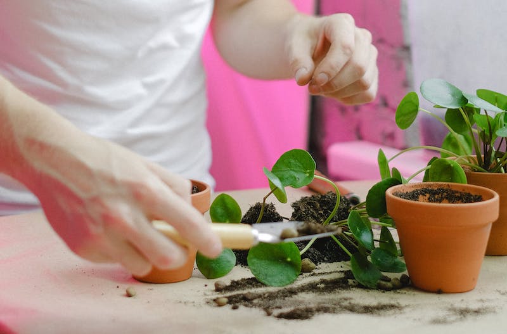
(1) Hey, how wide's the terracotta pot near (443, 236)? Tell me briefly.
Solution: Somewhere near 4.4in.
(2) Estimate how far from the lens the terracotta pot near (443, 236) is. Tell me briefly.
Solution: Looks like 34.6in.
